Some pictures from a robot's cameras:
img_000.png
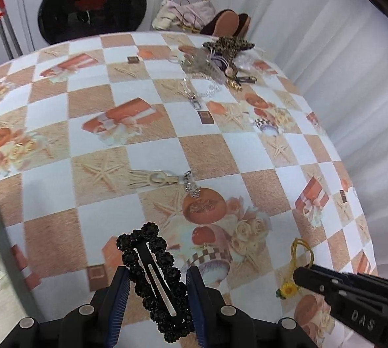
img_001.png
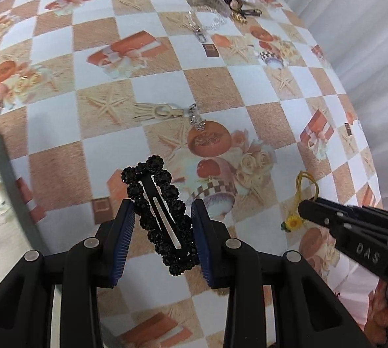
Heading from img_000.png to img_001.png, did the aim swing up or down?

down

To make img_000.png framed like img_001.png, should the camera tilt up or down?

down

